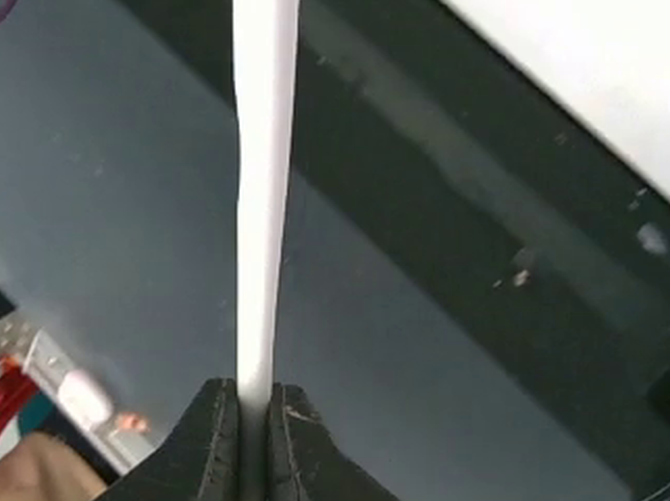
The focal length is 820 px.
**Question:** Would point (x=460, y=190) be more than 40 inches from the camera in this shot? True or false?
**Answer:** false

**Question:** closer one? point (x=236, y=248) / point (x=544, y=298)
**Answer:** point (x=544, y=298)

**Question:** Is point (x=614, y=485) in excess of 10 inches from the lens? True or false?
**Answer:** true

**Question:** If I'm looking through this camera, how far away is point (x=352, y=1)?
**Answer:** 16.3 inches

**Question:** Compare the depth of point (x=421, y=115) and point (x=263, y=217). Which is farther?
**Answer:** point (x=421, y=115)

**Question:** Point (x=236, y=248) to point (x=263, y=217), how far?
**Answer:** 17.0 inches

**Question:** Give an estimate of the distance between point (x=421, y=115) and point (x=352, y=1).
**Answer:** 2.6 inches

